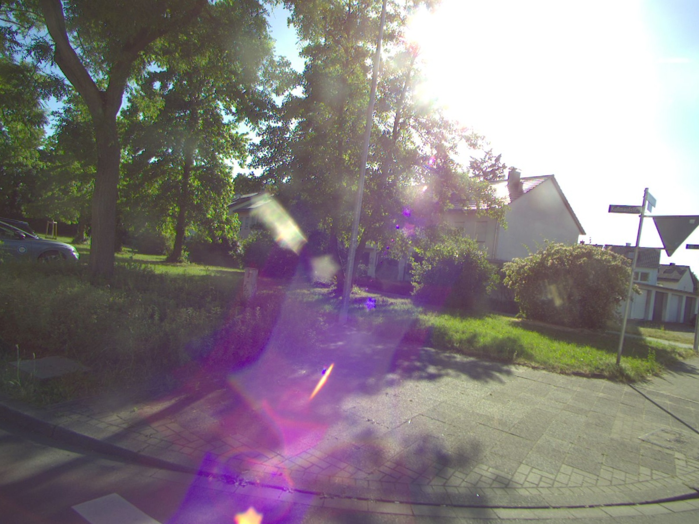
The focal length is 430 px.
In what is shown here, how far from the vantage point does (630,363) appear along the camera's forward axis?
8.64 metres

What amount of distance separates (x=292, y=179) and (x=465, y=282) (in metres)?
7.72

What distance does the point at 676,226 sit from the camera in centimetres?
732

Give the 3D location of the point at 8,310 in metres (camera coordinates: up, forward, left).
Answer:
(-0.57, 5.48, 4.14)

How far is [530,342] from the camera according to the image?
9.80 m

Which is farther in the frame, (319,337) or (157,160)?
(157,160)

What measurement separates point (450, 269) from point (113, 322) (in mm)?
14329

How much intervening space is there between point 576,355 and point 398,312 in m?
5.51

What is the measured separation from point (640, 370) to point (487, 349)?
2.94m

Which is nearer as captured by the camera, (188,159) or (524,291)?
(524,291)

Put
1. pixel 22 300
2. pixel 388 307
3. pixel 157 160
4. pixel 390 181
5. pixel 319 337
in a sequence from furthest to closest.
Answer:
pixel 157 160
pixel 390 181
pixel 388 307
pixel 319 337
pixel 22 300

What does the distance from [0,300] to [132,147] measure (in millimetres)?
24810

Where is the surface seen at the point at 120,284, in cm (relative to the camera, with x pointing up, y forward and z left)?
(-44, 917, 470)

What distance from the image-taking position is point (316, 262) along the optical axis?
78.2ft

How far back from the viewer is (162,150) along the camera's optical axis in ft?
77.1

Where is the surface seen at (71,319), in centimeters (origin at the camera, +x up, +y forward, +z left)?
(-71, 561, 348)

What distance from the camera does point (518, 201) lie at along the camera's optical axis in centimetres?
2947

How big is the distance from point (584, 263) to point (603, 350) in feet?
15.5

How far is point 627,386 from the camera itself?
7.08m

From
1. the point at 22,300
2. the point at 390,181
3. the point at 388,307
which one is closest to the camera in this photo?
the point at 22,300

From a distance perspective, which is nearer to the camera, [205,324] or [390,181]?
[205,324]

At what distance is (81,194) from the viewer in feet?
115

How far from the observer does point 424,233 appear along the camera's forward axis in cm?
1732
